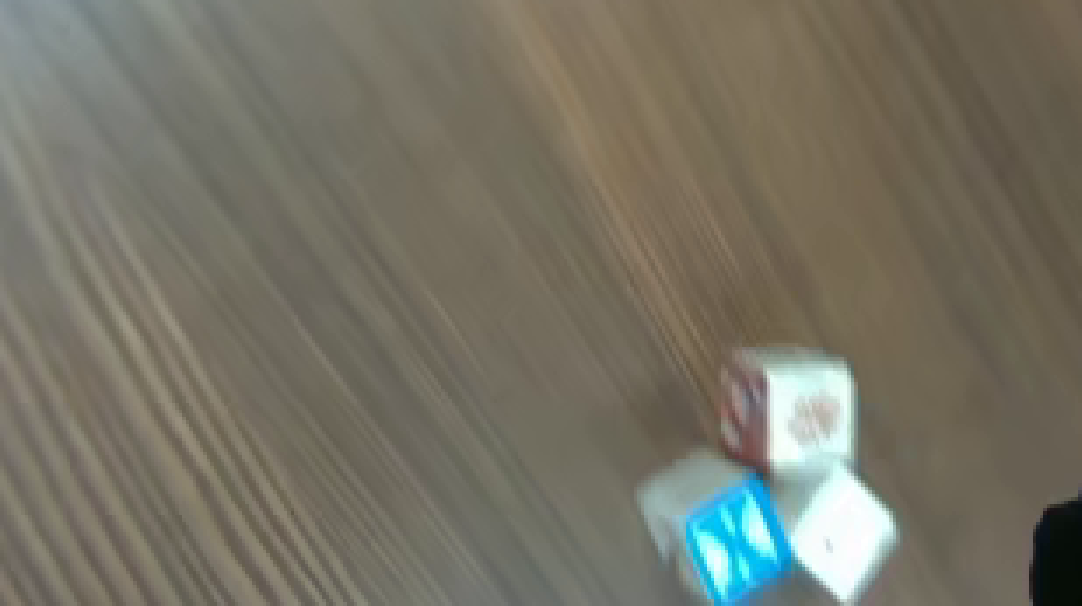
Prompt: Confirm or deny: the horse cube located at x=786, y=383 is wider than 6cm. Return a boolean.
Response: False

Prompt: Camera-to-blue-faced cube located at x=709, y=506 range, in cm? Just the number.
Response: 33.8

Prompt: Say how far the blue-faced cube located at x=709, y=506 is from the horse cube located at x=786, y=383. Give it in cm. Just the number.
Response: 4.4

